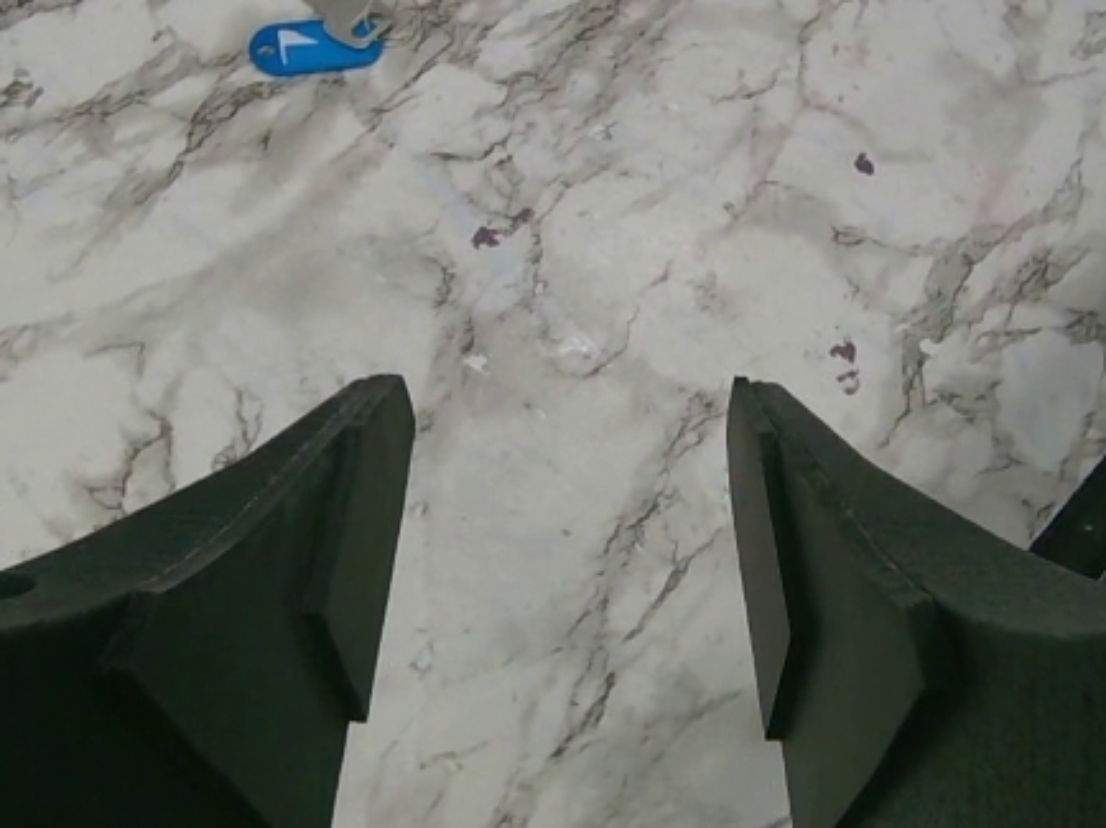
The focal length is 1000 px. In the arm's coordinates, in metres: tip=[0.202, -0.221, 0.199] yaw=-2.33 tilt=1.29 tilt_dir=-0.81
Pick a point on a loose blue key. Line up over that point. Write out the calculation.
Loose blue key: at (319, 44)
Going straight down, the gripper lands at: (496, 570)
Offset right in the image ≈ -0.074 m
Offset up in the image ≈ 0.187 m
Image right, in the arm's axes = (cos(yaw), sin(yaw)) = (cos(-2.33), sin(-2.33)) = (-0.688, -0.725)
Image up, in the arm's axes = (-sin(yaw), cos(yaw)) = (0.725, -0.688)
Move = offset right * image right + offset up * image up = -0.074 * (-0.688, -0.725) + 0.187 * (0.725, -0.688) = (0.186, -0.075) m
Goal = tip + move = (0.202, -0.221) + (0.186, -0.075) = (0.388, -0.296) m
Distance to move = sqrt(0.186^2 + (-0.075)^2) = 0.201 m
Lined up to begin with (within 0.02 m)? 0.201 >= 0.02, so no
